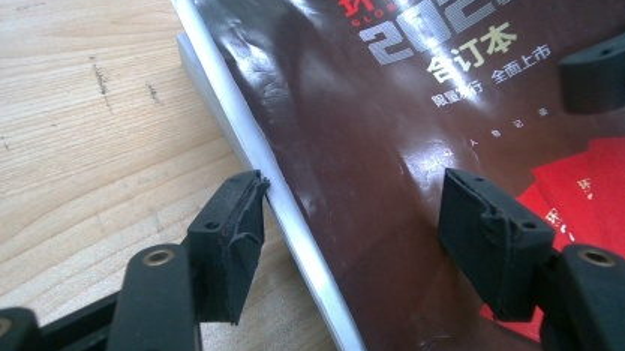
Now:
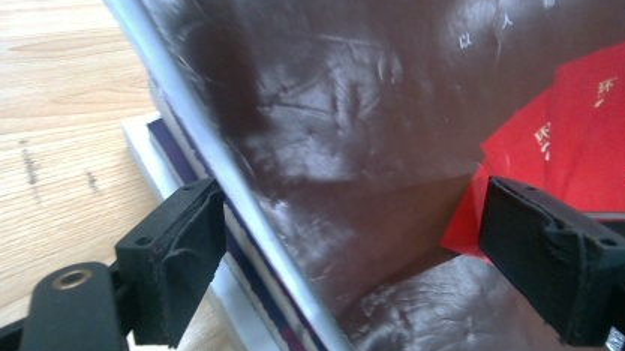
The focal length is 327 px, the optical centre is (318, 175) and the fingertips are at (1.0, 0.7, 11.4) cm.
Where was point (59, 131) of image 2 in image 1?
[121, 48]
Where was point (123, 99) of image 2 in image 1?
[175, 20]
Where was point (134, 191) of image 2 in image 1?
[189, 102]
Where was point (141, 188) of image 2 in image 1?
[196, 100]
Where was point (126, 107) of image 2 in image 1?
[178, 27]
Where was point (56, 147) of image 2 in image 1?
[120, 63]
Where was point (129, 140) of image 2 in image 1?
[184, 53]
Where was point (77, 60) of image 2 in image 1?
out of view
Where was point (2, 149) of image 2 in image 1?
[75, 64]
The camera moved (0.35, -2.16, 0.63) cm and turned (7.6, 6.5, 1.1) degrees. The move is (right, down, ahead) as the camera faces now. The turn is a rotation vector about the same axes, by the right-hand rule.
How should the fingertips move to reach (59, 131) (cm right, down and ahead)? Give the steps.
In image 1: (121, 48)
Lens distortion: small
Without the rotation = (121, 48) rotated by (-7.6, -6.5, -1.1) degrees = (74, 92)
Parallax in y = 92 - 131 = -39 px
Pixels from centre = 92 - 175 = -83 px
Depth = (focal length * move down - pixels from centre * move ahead) / parallax = (327 * (-2.16) - (-83) * 0.63) / (-39) = (-706.32 - (-52.29)) / (-39) = -654.03 / (-39) = 16.8 cm
Right of the camera ~ -13.5 cm
Down from the camera ~ -2.3 cm
From the fingertips = (right, down, depth) - fingertips = (-13.5, -2.3, 16.8) - (1.0, 0.7, 11.4) = (-14.5, -3.0, 5.4) cm
Is that point where the fingertips would close? no
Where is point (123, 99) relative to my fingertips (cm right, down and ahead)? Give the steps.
In image 1: (175, 20)
Lens distortion: small
Without the rotation = (175, 20) rotated by (-7.6, -6.5, -1.1) degrees = (135, 66)
Parallax in y = 66 - 99 = -33 px
Pixels from centre = 66 - 175 = -109 px
Depth = (focal length * move down - pixels from centre * move ahead) / parallax = (327 * (-2.16) - (-109) * 0.63) / (-33) = (-706.32 - (-68.67)) / (-33) = -637.65 / (-33) = 19.3 cm
Right of the camera = (x - centre x) * depth / focal length = (123 - 318) * 19.3 / 327 = -11.5 cm
Down from the camera = (y - centre y) * depth / focal length = (99 - 175) * 19.3 / 327 = -4.5 cm
From the fingertips = (right, down, depth) - fingertips = (-11.5, -4.5, 19.3) - (1.0, 0.7, 11.4) = (-12.5, -5.2, 7.9) cm
Is that point where the fingertips would close? no
